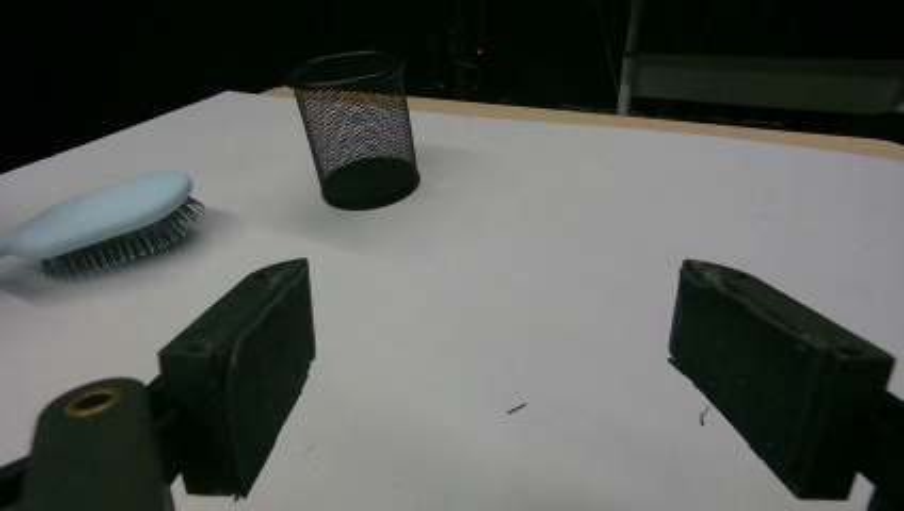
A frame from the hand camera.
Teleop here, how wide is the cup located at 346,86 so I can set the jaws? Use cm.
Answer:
7.5 cm
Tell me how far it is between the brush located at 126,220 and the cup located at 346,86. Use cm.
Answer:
17.1 cm
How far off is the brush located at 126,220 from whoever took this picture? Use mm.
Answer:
305 mm
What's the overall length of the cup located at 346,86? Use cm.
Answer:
12.5 cm
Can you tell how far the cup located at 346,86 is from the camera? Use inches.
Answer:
11.9 in
